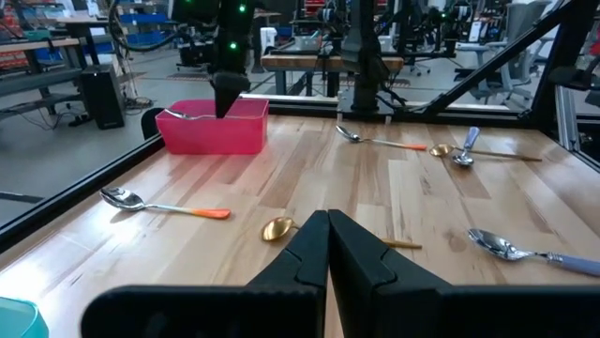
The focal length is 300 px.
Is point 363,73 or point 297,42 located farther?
point 297,42

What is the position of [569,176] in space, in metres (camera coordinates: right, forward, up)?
(0.406, 0.456, -0.006)

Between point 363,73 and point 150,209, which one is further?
point 363,73

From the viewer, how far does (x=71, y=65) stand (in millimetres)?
3455

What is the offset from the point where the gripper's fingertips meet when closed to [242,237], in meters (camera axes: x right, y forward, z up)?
(-0.077, 0.231, -0.054)

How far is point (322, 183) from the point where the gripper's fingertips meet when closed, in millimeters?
337

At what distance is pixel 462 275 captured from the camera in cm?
28.6

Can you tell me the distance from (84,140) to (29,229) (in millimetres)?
3218

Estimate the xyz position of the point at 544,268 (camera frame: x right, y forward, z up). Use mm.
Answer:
(236, 292, -93)

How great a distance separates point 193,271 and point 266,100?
15.48 inches

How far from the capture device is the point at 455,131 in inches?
24.60

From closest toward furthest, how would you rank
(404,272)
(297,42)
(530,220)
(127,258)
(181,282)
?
(404,272)
(181,282)
(127,258)
(530,220)
(297,42)

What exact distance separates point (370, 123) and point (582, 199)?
382 millimetres

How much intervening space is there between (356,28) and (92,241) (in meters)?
0.58

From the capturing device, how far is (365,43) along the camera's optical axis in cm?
61.7

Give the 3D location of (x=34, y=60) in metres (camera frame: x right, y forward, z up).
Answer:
(-2.946, 3.310, 1.222)

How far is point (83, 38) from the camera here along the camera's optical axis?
347.8 cm

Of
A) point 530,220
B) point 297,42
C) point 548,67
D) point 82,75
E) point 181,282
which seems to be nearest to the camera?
point 181,282

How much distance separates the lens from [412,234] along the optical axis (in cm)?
34.1

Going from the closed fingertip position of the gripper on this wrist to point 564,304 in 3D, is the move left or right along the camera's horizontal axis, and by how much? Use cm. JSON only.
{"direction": "right", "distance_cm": 2.1}

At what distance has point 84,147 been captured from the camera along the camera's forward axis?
280.2 centimetres

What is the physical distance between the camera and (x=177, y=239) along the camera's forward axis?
337 mm

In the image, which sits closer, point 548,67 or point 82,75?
point 548,67

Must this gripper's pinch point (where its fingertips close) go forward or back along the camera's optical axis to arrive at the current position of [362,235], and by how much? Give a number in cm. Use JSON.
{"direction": "back", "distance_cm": 2.7}

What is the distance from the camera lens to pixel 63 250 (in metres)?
0.32

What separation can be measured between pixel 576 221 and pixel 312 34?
195.2 centimetres

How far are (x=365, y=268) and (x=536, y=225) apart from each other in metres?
0.39
